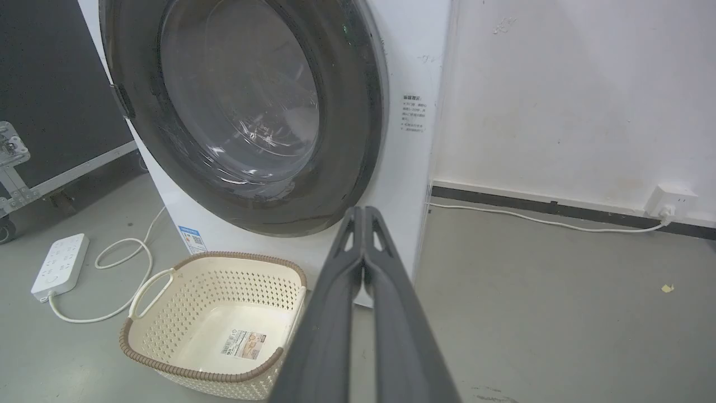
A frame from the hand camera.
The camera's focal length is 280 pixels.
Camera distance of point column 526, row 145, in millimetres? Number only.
818
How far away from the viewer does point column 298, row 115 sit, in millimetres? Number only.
454
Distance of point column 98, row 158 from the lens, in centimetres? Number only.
102.0
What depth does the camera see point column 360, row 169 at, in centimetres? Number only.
35.7
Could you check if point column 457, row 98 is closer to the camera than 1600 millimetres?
yep
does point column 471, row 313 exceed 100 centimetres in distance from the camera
nope
